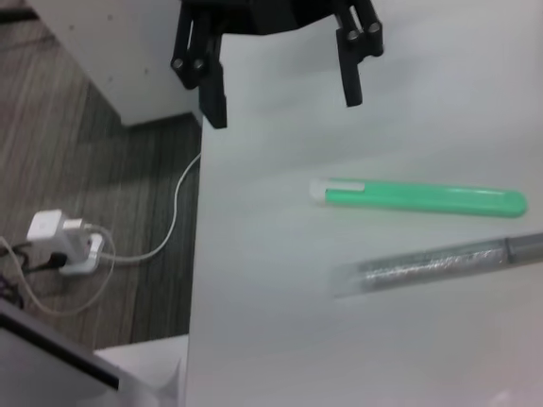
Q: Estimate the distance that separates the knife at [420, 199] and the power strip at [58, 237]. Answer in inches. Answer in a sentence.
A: The vector from the knife at [420, 199] to the power strip at [58, 237] has a length of 44.5 inches.
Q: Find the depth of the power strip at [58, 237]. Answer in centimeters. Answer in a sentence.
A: The camera sees the power strip at [58, 237] at a depth of 127.6 centimeters.
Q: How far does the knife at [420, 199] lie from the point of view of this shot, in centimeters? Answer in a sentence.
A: The distance between the lens and the knife at [420, 199] is 34.0 centimeters.
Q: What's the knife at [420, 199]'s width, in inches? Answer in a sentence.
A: The real width of the knife at [420, 199] is roughly 0.7 inches.
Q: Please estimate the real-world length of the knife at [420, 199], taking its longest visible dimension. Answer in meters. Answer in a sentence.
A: The object referred to as the knife at [420, 199] is roughly 0.130 meters long.
